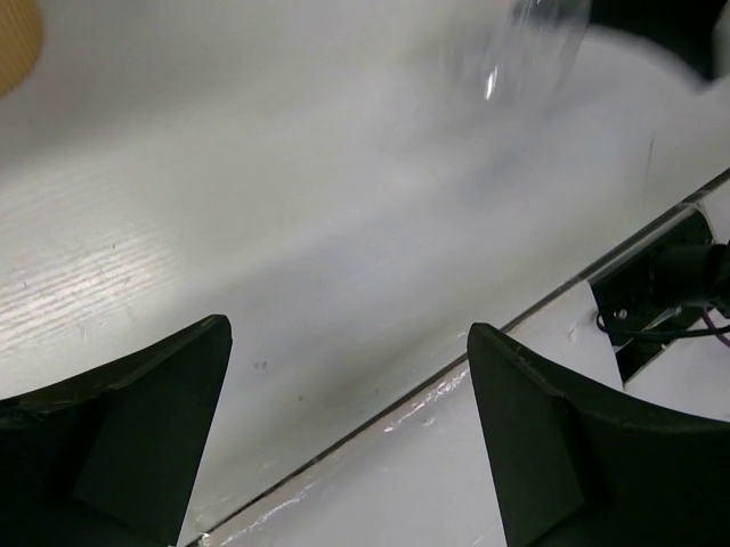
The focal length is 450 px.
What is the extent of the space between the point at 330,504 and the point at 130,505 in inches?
11.07

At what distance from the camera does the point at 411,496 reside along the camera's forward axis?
364mm

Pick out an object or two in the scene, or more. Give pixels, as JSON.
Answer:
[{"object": "held clear bottle", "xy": [519, 47]}]

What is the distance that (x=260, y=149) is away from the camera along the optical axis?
328mm

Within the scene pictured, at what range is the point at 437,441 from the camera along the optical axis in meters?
0.38

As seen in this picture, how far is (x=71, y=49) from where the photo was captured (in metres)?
0.28

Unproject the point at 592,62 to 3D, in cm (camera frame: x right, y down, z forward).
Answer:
(23.8, -22.6, 46.4)

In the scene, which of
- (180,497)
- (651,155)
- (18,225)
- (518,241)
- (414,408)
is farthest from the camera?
(651,155)

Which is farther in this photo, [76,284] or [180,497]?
[76,284]

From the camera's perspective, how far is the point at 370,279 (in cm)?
35.9

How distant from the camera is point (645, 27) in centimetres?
21.4

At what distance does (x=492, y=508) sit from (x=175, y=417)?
0.37 meters

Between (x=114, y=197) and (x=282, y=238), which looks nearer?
(x=114, y=197)

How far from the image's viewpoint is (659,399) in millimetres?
491

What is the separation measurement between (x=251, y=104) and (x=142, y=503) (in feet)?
0.97

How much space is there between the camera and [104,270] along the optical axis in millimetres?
287

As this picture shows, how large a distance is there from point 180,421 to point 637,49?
0.59 m

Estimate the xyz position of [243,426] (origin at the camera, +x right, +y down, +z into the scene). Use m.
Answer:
(-0.086, 0.106, 0.318)
